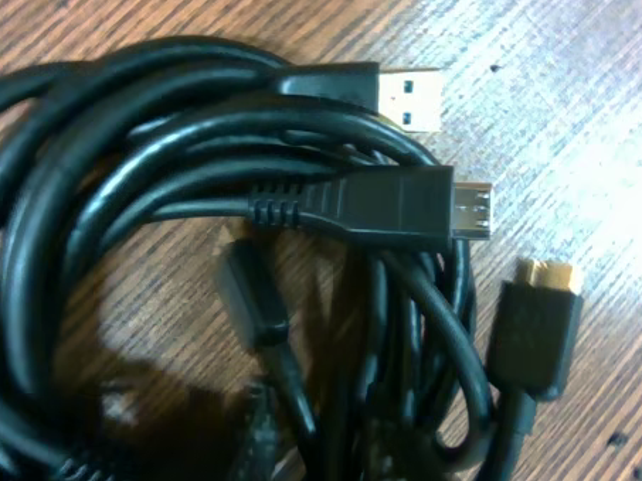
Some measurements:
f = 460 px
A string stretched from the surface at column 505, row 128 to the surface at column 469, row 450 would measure 8 centimeters.
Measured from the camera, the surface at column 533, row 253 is 13 centimeters away.
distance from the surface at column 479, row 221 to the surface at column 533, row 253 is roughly 5 centimeters
